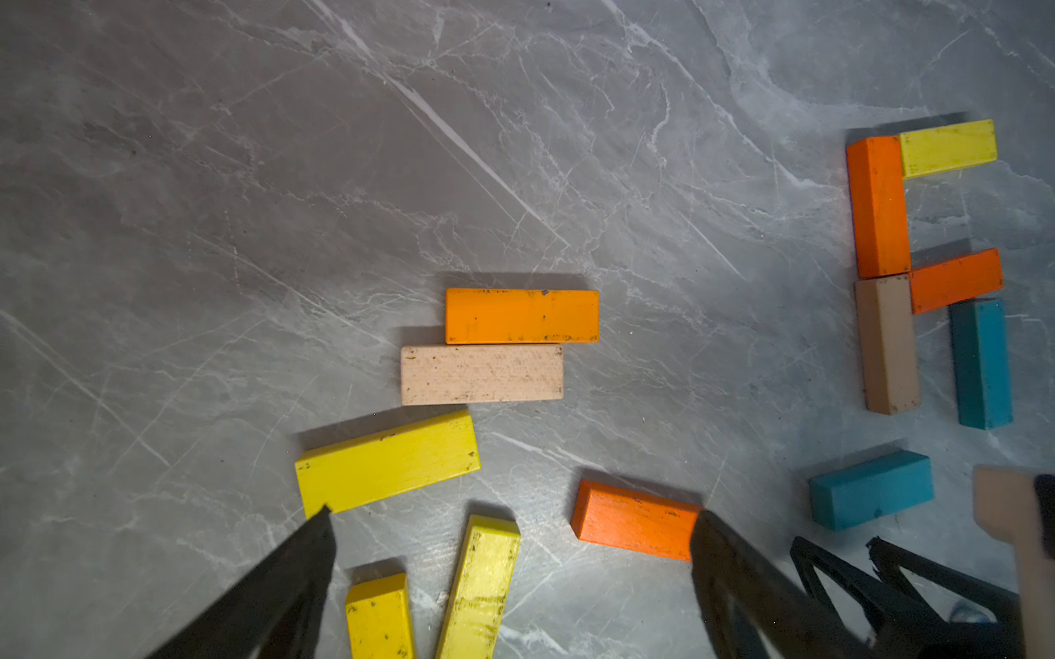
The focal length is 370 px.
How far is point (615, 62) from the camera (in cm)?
22.9
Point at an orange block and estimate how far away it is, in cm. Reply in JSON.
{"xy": [621, 518], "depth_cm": 21.6}
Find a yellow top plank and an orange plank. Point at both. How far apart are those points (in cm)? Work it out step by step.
Yellow top plank: at (371, 468), depth ≈ 19.0 cm
Orange plank: at (489, 314), depth ≈ 20.1 cm
Offset across the image ≈ 9.5 cm
Depth offset = 20.1 − 19.0 = 1.1 cm
Total distance = √(offset across the image² + depth offset²) = √(9.5² + 1.1²) = 9.6 cm
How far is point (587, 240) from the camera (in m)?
0.224
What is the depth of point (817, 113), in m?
0.259
